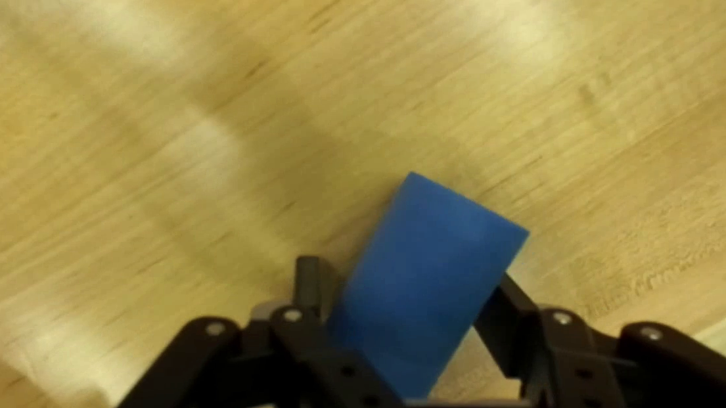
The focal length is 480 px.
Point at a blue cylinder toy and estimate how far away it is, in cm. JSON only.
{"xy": [429, 282], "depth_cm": 13.6}
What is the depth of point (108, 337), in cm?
16.9
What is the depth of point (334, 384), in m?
0.090
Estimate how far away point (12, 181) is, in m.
0.154
